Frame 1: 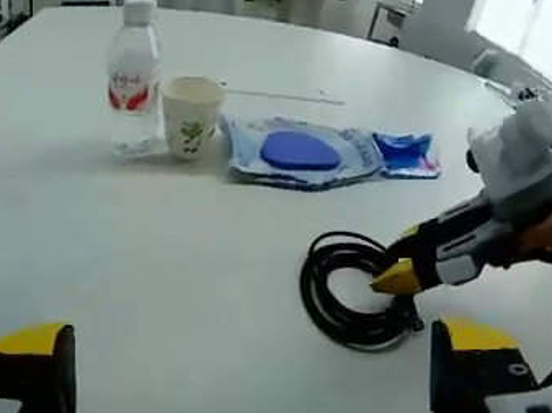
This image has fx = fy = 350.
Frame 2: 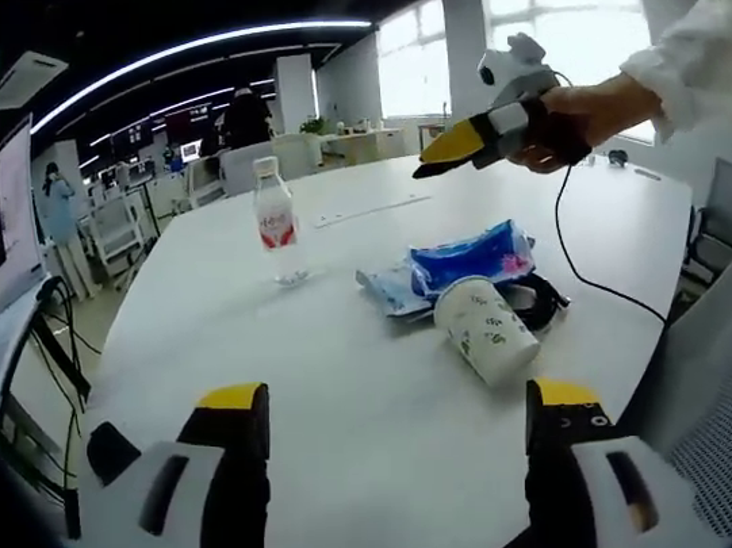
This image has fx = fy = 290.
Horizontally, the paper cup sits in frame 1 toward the left.
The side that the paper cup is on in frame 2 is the right.
